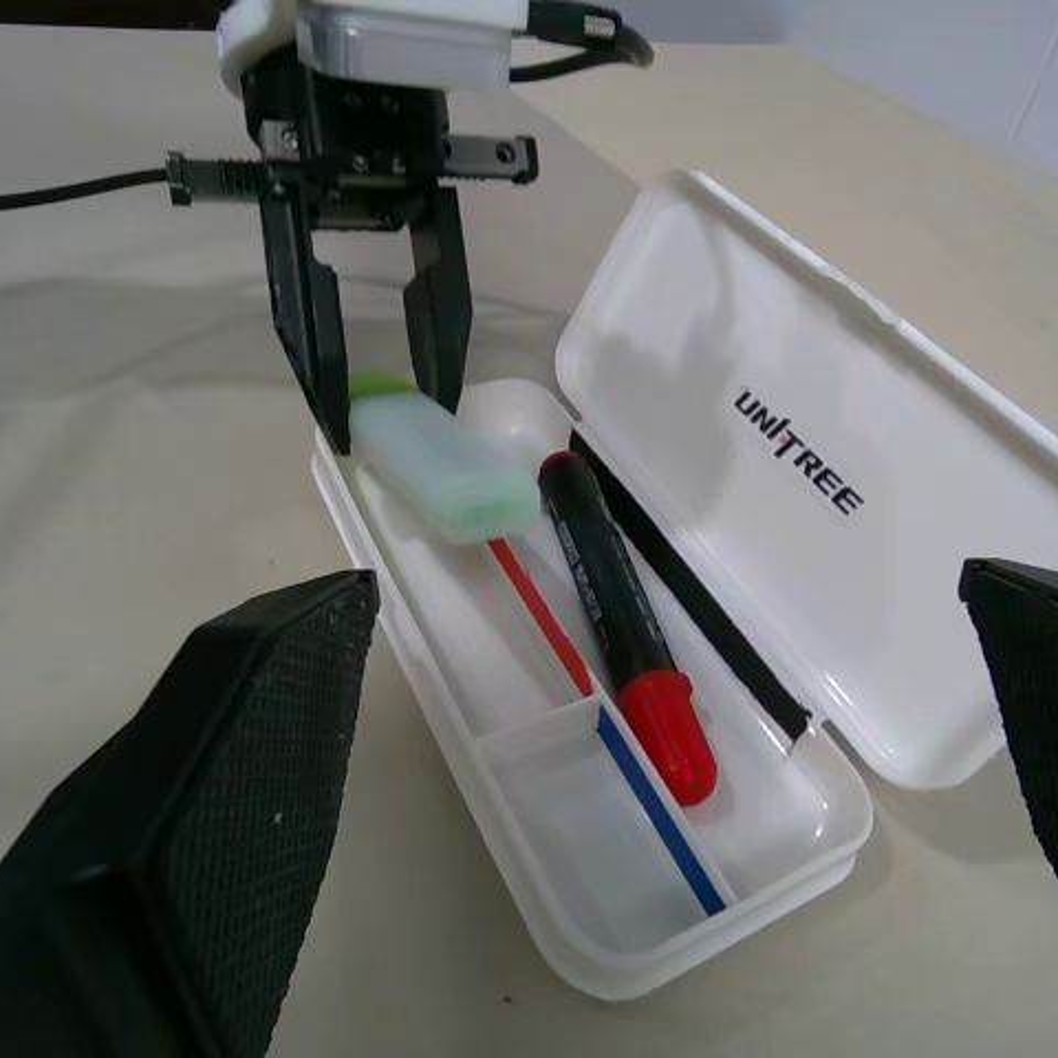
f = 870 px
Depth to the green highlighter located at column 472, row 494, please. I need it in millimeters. 232 millimeters from the camera.
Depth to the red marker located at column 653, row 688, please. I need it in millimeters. 234 millimeters from the camera.
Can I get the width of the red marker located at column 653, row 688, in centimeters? Roughly 1.7 centimeters.
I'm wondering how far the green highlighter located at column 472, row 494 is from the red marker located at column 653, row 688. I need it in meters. Estimated: 0.071 meters.
